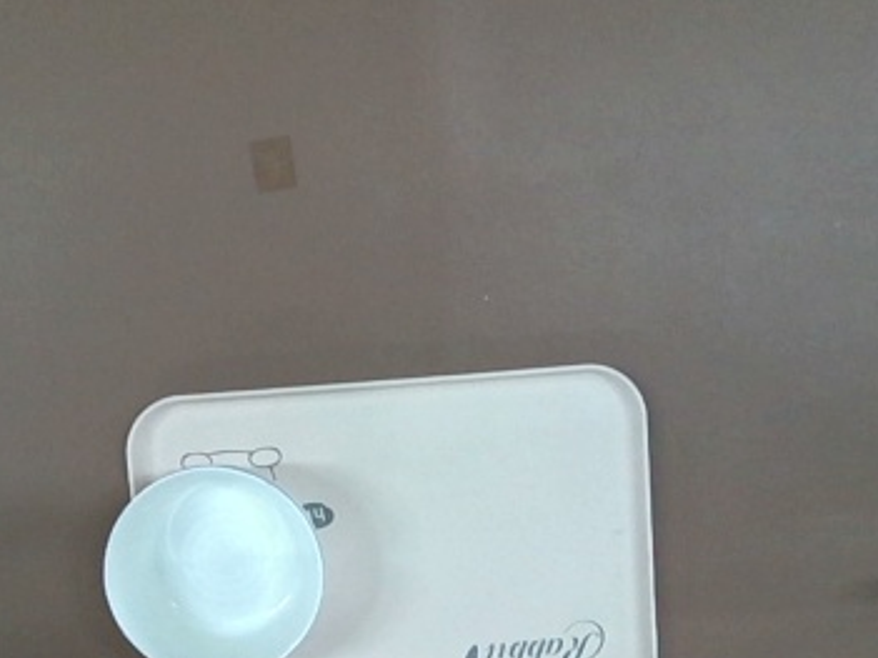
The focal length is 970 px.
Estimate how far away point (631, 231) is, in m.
0.562
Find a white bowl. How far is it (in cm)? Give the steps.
Position in the image: (213, 559)
Opposite edges: (103, 574), (321, 574)
Span in the image = 321 - 103 = 218 px
Real span: about 11.8 cm
Depth = focal length * real span / span in the image = 970 * 11.8 / 218 = 52.5 cm
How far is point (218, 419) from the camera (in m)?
0.573
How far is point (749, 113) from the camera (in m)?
0.555
